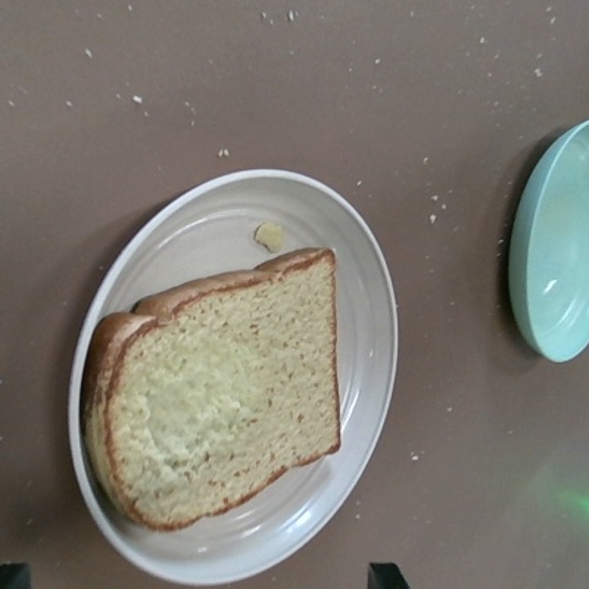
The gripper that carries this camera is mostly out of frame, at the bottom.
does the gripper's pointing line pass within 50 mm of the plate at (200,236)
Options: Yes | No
No
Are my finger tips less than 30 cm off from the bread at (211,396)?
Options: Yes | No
Yes
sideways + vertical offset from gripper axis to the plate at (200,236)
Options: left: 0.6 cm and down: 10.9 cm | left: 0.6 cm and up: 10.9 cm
left: 0.6 cm and up: 10.9 cm
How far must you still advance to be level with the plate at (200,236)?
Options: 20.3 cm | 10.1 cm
10.1 cm
